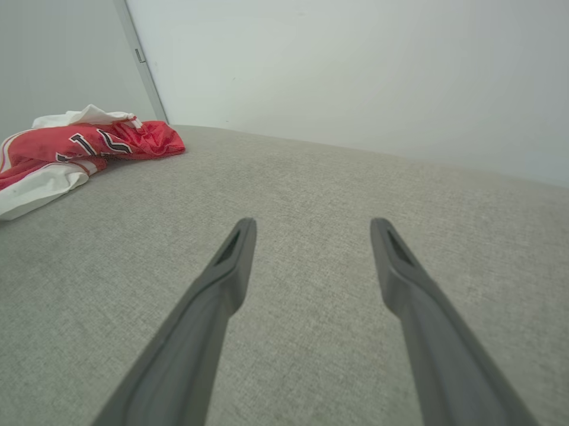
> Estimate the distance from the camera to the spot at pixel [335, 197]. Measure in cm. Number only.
26.2
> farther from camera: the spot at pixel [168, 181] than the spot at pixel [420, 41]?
No
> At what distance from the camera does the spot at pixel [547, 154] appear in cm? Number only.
38.9
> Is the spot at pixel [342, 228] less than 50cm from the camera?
Yes
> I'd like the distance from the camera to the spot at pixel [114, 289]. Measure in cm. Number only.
20.4
